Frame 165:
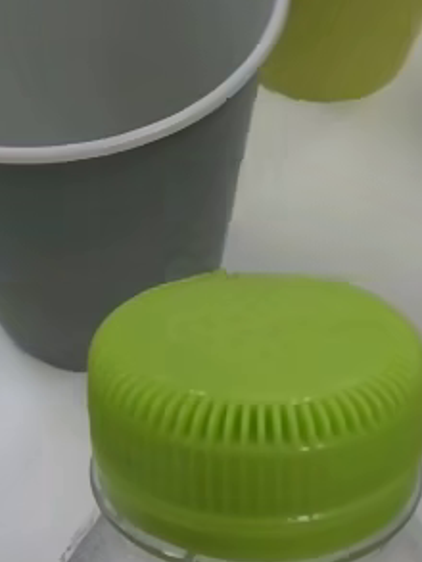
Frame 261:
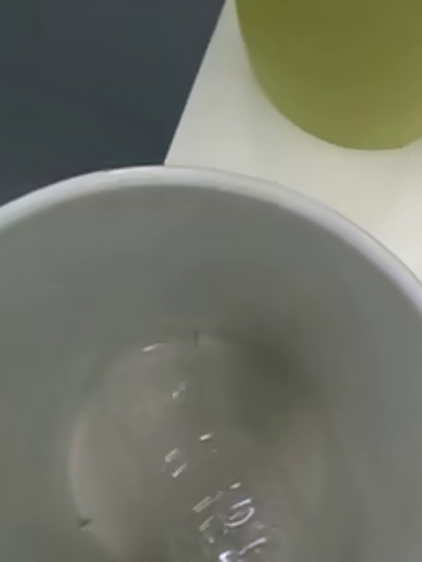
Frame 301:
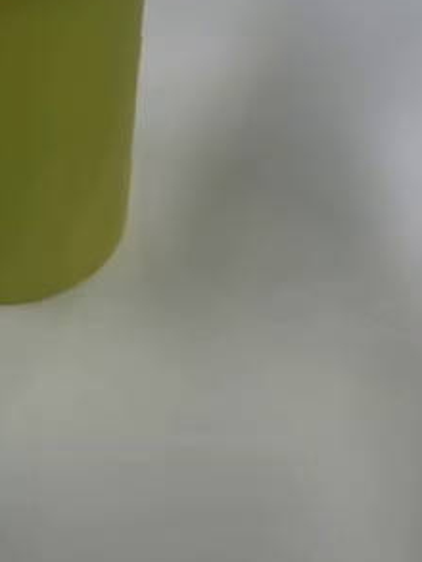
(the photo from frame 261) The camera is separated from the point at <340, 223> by 23.4 centimetres.
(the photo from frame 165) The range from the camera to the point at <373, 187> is 58.1 centimetres.
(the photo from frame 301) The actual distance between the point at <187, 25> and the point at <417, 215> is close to 27.1 centimetres.
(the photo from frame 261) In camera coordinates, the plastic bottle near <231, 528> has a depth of 43.3 centimetres.
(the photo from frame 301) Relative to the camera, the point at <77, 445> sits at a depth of 43.9 centimetres.
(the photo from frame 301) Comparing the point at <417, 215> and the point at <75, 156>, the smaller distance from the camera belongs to the point at <75, 156>.
